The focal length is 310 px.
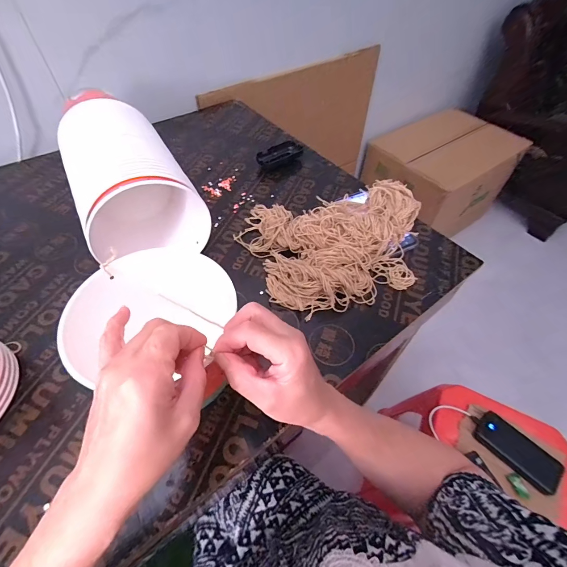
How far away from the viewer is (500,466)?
2.077 feet

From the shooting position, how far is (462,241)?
2126 mm

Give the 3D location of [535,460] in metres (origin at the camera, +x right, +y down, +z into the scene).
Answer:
(0.518, 0.363, 0.629)

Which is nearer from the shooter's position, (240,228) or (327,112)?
(240,228)

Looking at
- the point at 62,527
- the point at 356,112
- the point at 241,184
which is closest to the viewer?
the point at 62,527

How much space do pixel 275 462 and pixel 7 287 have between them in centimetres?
50.8

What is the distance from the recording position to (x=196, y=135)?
77.1 centimetres

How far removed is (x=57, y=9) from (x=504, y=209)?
2051mm

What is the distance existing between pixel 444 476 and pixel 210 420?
262mm

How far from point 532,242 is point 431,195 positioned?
97.1cm

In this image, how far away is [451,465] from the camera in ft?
1.088

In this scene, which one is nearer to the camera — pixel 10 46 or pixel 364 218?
pixel 364 218

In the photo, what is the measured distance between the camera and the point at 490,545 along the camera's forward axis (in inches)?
8.62

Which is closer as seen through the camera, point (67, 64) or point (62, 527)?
point (62, 527)

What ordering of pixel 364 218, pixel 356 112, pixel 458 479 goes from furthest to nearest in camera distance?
1. pixel 356 112
2. pixel 364 218
3. pixel 458 479

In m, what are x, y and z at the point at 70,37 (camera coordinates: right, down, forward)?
(-0.453, -0.524, 0.652)

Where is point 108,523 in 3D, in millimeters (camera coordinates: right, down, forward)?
(-106, 145, 185)

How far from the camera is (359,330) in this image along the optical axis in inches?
17.61

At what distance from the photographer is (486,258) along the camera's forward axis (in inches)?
84.99

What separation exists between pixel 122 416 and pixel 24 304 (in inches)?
15.90

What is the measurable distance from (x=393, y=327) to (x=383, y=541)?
25.3 centimetres

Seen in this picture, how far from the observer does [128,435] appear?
187 millimetres

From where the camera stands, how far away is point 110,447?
18.8 centimetres
